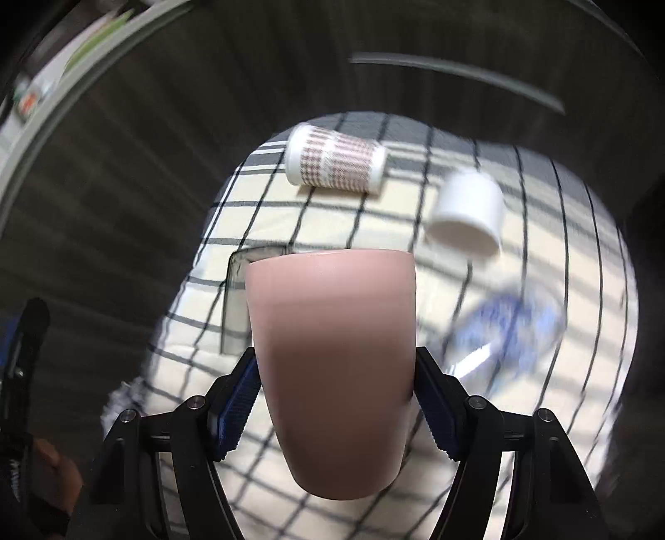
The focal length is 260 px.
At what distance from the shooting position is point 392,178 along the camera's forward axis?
263mm

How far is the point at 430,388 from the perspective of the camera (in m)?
0.088

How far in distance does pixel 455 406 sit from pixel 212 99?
0.881 meters

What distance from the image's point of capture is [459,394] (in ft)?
0.254

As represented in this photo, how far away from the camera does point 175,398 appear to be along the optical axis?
23.7 centimetres

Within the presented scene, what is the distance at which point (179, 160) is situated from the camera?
56.0cm

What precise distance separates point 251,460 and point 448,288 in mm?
254

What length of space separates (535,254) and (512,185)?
0.089 m

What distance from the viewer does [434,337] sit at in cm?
20.9

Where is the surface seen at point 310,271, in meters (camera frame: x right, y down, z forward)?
(-0.008, -0.004, 0.078)

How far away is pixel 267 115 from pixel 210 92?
0.959 ft

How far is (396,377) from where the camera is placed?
89 mm

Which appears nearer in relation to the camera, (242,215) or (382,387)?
(382,387)

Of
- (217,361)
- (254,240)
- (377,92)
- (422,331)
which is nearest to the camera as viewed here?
(422,331)

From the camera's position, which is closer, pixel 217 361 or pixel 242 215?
pixel 217 361

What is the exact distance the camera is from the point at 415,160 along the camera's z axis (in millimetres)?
265

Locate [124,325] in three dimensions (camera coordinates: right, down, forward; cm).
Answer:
(-58.9, 10.8, 52.9)
